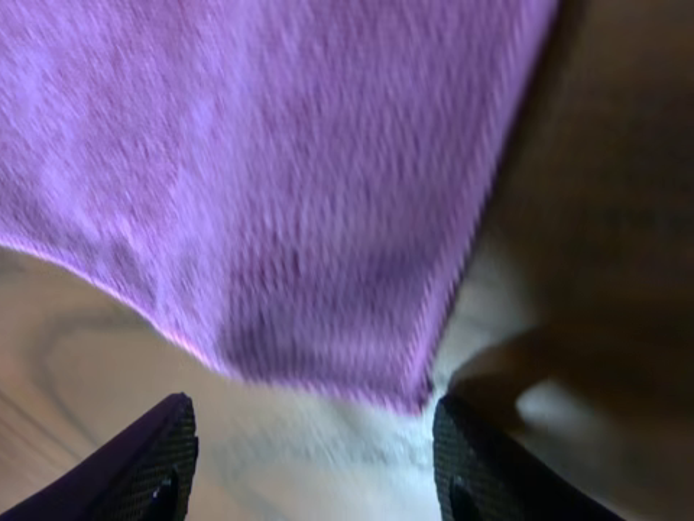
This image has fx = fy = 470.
Q1. Say which is nearer to the lens: the point at (x=146, y=346) or the point at (x=360, y=262).
A1. the point at (x=360, y=262)

Q2. From the camera's point of view, is the point at (x=249, y=54) or the point at (x=48, y=193) farther away?
A2. the point at (x=48, y=193)

Q3. What is the distance between the camera and the point at (x=153, y=116)? (in inches) A rough figure will do. Spell it out.
A3. four inches

Q4. Next, the distance between the point at (x=48, y=193) and the point at (x=178, y=267). (in inches) A rough figure will do. Spell it out.
A4. two inches

Q5. What is the distance between the camera and the point at (x=433, y=151)? (in inches) A rough figure will do. Spell it out.
A5. three inches

Q6. Depth reading at the point at (x=178, y=267)? (in inches) A rough figure will do. Spell it out.
A6. five inches

